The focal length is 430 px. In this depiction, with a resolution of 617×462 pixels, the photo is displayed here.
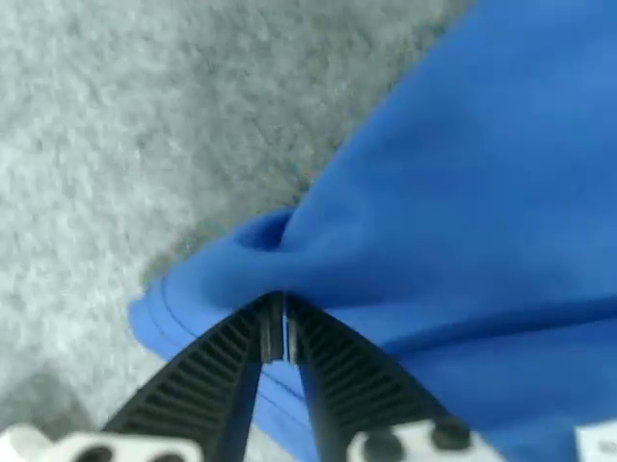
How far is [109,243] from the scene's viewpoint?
0.138 meters

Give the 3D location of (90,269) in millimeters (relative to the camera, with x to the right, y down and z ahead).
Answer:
(-70, 12, 141)

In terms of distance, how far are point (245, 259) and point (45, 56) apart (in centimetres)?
8.0

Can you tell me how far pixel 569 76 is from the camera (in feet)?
0.379

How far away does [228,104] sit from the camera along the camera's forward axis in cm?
12.4

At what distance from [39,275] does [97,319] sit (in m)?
0.023

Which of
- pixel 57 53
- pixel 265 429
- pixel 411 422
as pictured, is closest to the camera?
pixel 411 422

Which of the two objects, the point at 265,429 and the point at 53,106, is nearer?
the point at 53,106

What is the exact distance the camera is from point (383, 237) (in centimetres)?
12.1

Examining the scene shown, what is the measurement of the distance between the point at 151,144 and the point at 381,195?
68 millimetres

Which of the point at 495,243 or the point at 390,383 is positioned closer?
the point at 390,383

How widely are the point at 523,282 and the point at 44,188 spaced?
146 mm

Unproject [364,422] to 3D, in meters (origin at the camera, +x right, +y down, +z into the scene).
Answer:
(0.011, 0.036, 0.082)

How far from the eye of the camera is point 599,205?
123 millimetres

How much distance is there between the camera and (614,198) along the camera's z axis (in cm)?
12.2

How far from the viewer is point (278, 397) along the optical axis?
142 mm

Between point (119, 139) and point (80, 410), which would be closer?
point (119, 139)

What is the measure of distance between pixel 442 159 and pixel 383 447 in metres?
0.078

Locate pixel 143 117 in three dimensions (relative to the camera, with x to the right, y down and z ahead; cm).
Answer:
(-4.7, -3.3, 12.6)

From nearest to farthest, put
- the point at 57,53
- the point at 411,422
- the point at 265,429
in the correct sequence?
the point at 411,422 < the point at 57,53 < the point at 265,429

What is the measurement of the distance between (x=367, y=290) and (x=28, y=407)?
5.14 inches

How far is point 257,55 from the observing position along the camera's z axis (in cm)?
12.0

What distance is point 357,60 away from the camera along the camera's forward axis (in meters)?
0.119
